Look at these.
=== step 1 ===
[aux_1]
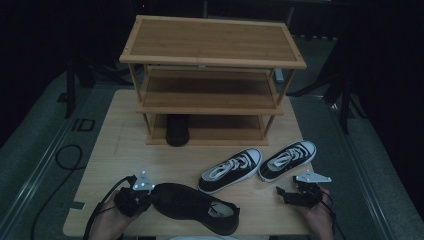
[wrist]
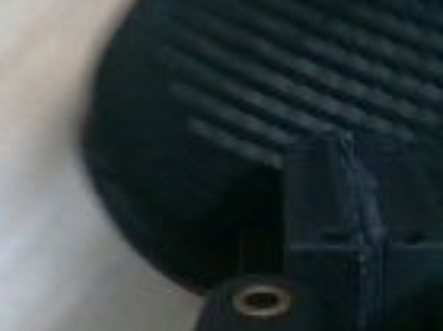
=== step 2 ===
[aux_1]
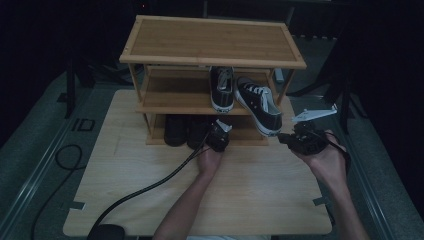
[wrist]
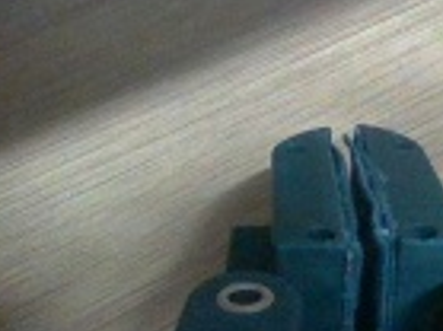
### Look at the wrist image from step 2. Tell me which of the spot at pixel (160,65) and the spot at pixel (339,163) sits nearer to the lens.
That would be the spot at pixel (339,163).

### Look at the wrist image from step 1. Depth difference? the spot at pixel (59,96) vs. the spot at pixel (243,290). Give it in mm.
by 96mm

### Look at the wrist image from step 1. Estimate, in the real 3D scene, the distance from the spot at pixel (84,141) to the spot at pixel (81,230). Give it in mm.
About 21mm, straight-line.

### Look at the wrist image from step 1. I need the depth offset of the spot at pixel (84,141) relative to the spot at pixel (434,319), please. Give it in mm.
89mm behind.

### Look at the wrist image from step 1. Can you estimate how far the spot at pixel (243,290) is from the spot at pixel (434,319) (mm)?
roughly 23mm

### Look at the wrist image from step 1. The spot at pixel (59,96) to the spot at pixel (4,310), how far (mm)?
Roughly 52mm.

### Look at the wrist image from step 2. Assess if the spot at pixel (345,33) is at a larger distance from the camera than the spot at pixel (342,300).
Yes.

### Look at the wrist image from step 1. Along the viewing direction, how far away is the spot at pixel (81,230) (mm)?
That's 163mm.

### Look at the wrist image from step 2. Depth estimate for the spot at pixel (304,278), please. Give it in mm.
About 75mm.

